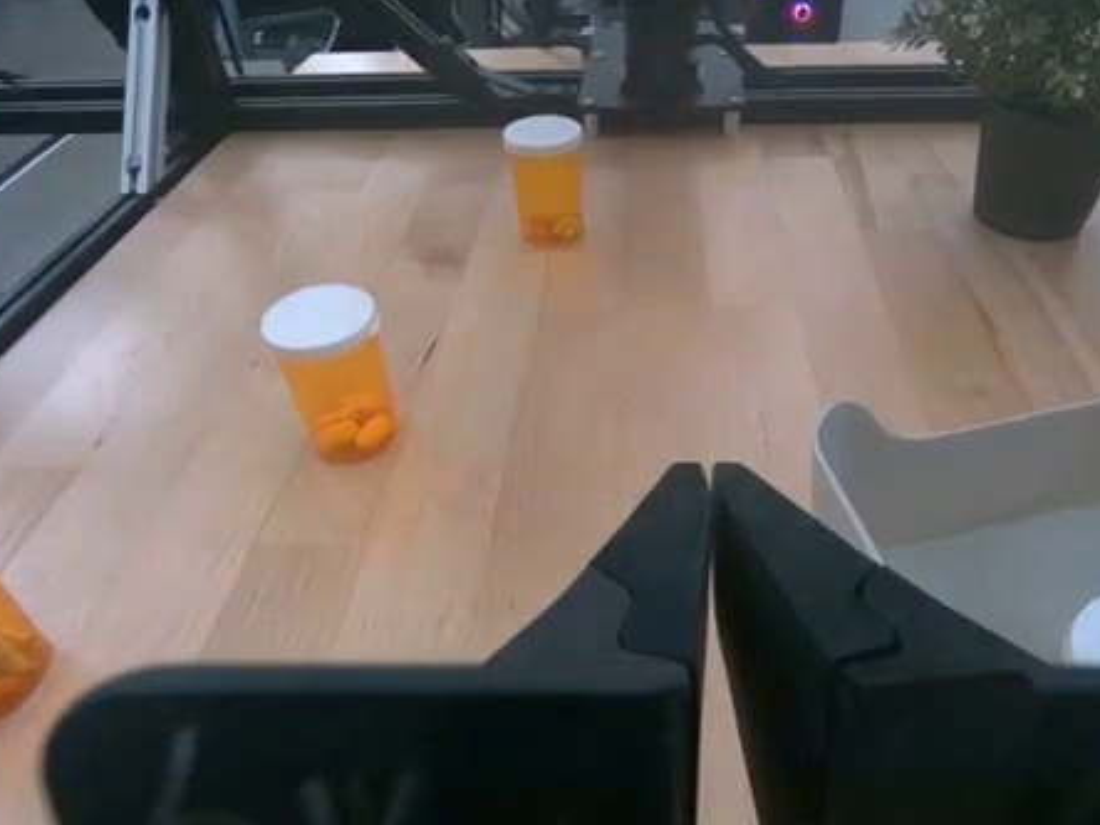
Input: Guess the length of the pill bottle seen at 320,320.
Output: 7.6 cm.
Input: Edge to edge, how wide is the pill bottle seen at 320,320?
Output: 4.0 cm.
